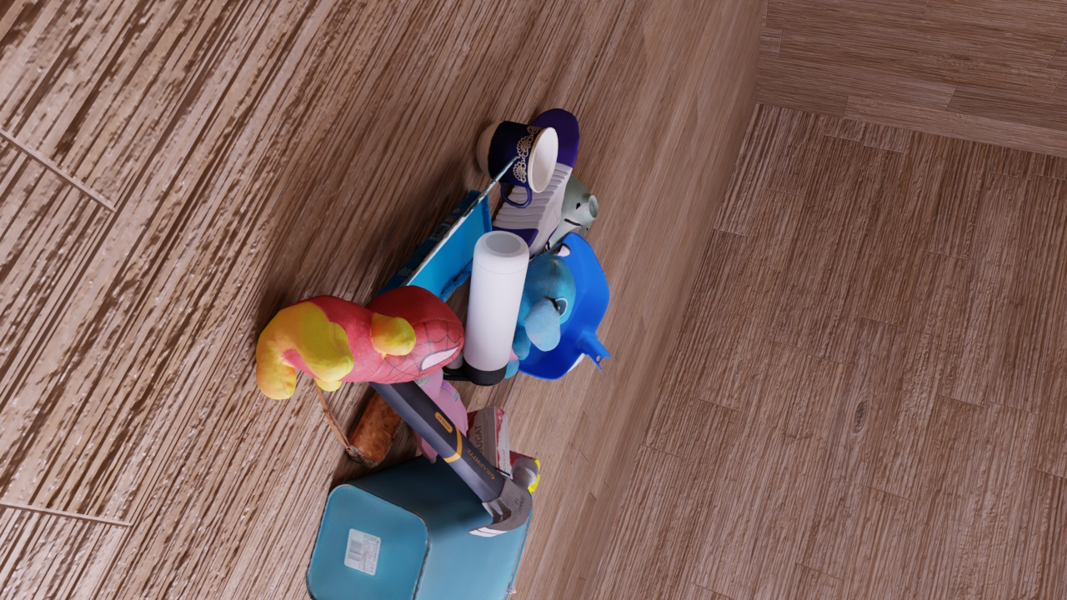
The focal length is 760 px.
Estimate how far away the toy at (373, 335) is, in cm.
75.1
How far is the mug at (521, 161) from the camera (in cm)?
102.2
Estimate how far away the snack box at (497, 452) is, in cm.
112.4
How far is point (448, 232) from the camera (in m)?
0.905
